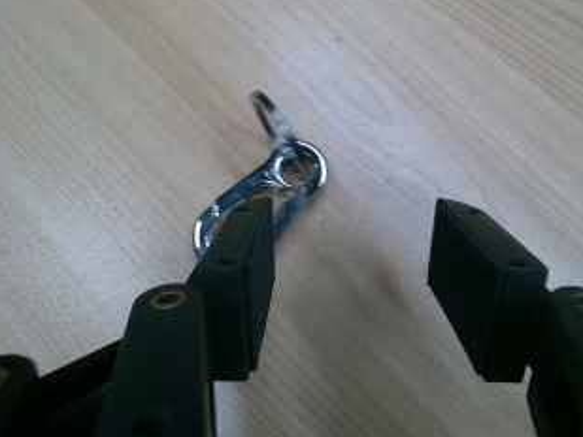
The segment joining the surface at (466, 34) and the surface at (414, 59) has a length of 1 in.
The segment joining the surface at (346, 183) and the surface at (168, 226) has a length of 2 in.
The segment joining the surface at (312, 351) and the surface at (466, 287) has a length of 2 in.
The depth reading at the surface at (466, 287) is 3 in.
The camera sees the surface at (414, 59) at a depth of 6 in.
